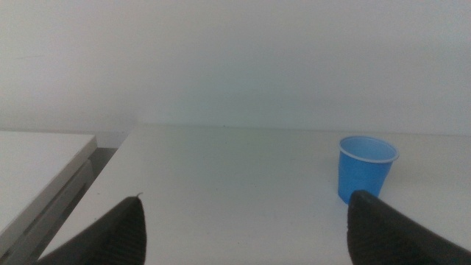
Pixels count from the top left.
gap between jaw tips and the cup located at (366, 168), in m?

0.317 metres

